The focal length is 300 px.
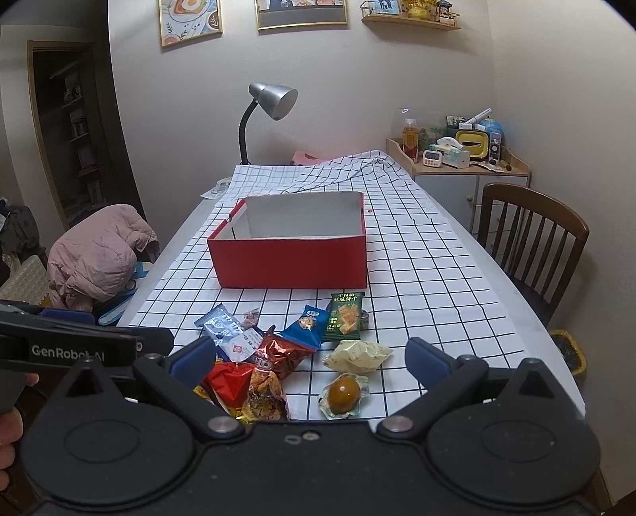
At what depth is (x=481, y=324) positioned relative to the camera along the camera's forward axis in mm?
412

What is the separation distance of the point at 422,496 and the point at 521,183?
4.592 ft

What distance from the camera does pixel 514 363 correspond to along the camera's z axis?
336 mm

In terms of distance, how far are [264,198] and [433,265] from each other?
1.318 feet

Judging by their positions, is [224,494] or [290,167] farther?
[290,167]

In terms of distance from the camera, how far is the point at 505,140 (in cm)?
112.3

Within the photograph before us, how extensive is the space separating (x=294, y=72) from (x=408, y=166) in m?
0.639

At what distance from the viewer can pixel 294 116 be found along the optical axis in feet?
3.874

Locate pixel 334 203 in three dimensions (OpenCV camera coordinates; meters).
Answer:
(0.048, -0.150, 0.654)

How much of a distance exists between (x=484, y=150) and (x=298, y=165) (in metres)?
0.852

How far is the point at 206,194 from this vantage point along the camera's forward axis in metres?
1.067

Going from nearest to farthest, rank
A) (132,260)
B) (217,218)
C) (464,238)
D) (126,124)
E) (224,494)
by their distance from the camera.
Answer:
(224,494) → (464,238) → (217,218) → (132,260) → (126,124)

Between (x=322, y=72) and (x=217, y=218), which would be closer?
(x=217, y=218)

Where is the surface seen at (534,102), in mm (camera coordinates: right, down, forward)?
(938, -710, 830)

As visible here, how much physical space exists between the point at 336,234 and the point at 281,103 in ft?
1.850

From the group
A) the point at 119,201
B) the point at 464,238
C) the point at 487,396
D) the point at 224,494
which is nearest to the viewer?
the point at 224,494

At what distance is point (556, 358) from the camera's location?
12.64 inches

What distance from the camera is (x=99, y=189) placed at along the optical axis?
2.623 m

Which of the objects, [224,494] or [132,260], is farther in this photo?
[132,260]

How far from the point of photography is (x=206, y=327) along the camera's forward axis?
44.3 cm

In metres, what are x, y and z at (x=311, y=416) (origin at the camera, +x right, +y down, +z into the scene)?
(-0.001, 0.177, 0.326)

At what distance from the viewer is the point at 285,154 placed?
1280 millimetres

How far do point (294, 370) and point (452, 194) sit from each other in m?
0.991
